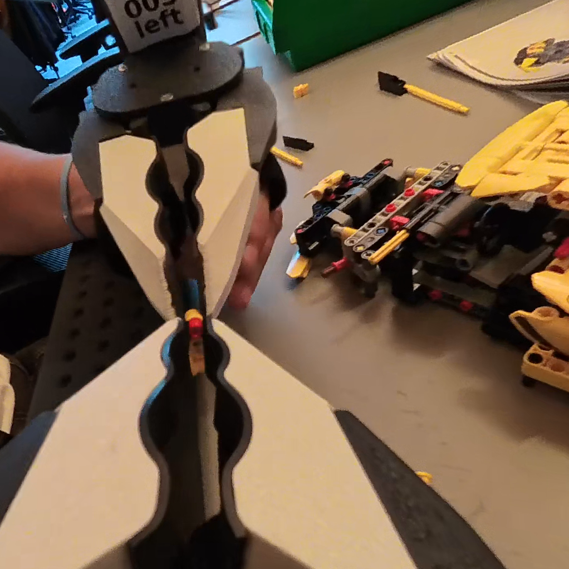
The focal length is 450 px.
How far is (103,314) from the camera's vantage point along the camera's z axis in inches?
10.99

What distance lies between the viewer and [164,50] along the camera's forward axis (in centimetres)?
24.1

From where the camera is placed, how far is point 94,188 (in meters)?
0.18

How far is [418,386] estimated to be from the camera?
0.21 m

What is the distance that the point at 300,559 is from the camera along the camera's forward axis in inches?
2.39

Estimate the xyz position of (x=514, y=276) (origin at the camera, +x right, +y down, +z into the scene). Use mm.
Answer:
(94, 1, 217)

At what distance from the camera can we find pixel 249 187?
7.08 inches

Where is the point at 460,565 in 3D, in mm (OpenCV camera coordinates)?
(25, 41, 64)

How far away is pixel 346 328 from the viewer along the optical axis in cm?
25.3

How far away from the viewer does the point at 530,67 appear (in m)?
0.42

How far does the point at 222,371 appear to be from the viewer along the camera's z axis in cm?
10.6

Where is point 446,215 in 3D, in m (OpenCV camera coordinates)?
(0.071, -0.027, 0.237)
